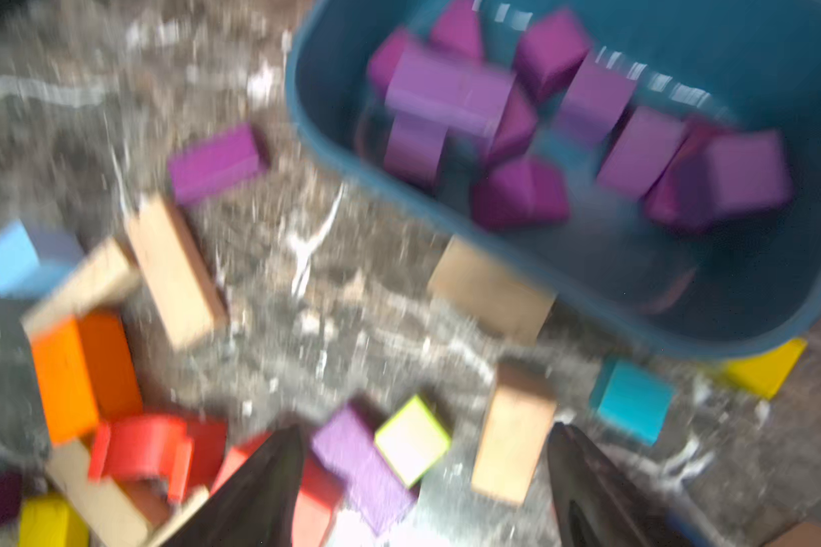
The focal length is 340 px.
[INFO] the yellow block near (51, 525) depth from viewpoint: 7 inches
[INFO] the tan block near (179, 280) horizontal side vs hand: Left
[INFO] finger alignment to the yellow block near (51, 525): 8 inches left, then 5 inches down
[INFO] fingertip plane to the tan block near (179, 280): 4 inches
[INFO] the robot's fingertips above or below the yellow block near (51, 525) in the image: Above
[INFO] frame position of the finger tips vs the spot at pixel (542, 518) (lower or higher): Higher
